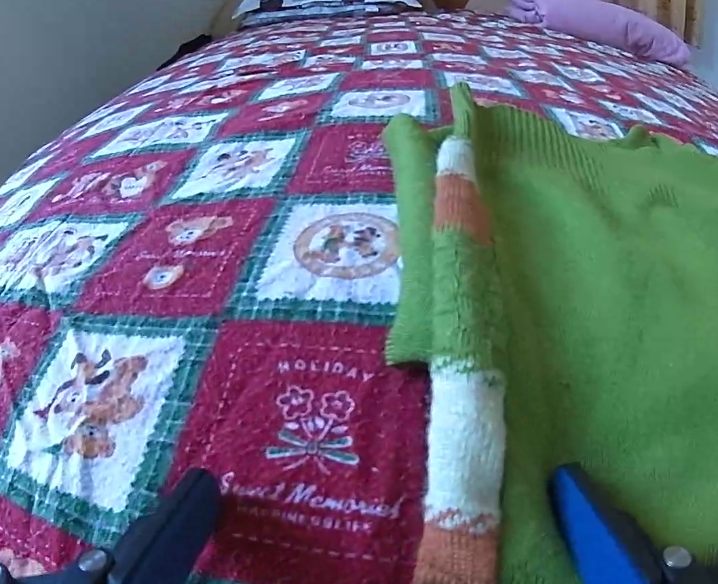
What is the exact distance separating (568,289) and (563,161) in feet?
0.37

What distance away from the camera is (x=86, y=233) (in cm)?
23.2

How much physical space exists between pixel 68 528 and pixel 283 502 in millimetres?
77

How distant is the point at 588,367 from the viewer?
0.11 meters

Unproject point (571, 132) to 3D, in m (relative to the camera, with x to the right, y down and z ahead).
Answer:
(0.171, -0.139, 0.294)

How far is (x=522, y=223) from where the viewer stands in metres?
0.16

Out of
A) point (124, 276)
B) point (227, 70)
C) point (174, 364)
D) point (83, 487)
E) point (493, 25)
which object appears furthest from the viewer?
point (493, 25)

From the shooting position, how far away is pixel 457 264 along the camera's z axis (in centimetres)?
13.1

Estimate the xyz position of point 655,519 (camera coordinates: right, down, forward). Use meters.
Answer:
(0.081, 0.058, 0.078)

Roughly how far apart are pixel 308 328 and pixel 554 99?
370 mm

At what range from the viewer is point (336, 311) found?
0.16 metres

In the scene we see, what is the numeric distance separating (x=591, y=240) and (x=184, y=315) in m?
0.18

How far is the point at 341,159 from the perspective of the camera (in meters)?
0.26

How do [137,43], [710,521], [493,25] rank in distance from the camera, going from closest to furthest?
[710,521], [493,25], [137,43]

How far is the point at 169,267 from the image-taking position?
0.19 m

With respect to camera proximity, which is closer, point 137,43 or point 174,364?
point 174,364

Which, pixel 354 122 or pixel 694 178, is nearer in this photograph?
pixel 694 178

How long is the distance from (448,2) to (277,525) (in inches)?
67.76

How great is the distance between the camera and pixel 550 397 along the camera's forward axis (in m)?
0.11

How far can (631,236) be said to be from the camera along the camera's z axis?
0.16 m

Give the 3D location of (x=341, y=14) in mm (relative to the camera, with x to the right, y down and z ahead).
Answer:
(-62, -867, 1078)

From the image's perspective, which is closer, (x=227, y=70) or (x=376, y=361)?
(x=376, y=361)

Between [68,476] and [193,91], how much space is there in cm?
51.2
